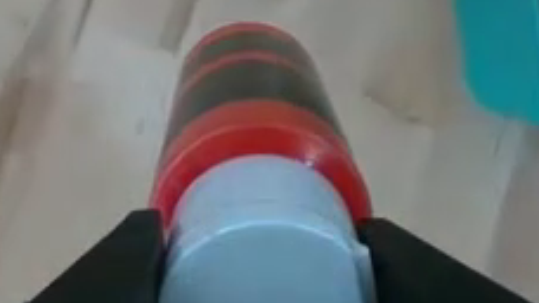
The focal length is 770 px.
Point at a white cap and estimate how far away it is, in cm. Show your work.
Position in the image: (268, 294)
Edges: (161, 285), (372, 285)
Size in the image = 372 - 161 = 211 px
Physical size ≈ 2.5 cm
Depth = focal length * physical size / size in the image = 770 * 2.5 / 211 = 9.1 cm
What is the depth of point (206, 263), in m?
0.088
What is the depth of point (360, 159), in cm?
36.1
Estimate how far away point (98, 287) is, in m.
0.081
